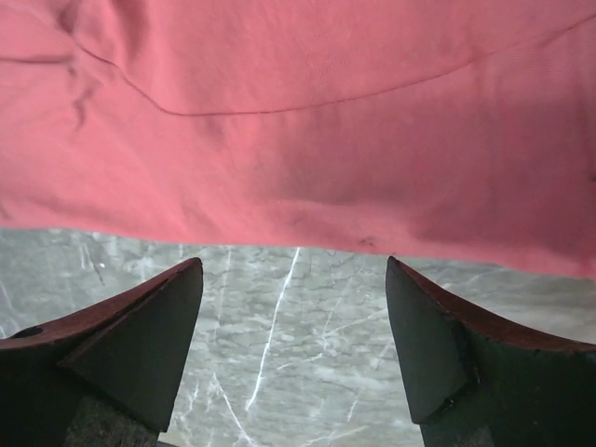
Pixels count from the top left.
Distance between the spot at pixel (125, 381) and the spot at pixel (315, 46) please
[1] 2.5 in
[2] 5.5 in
2
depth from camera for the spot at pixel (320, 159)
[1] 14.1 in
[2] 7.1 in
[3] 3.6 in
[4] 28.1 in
2
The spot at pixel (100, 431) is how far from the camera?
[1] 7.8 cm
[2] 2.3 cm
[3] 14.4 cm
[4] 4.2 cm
1
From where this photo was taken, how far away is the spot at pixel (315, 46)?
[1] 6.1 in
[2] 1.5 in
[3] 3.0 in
1
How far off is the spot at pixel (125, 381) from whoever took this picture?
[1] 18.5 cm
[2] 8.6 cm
2
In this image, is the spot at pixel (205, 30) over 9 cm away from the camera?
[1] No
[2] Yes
2
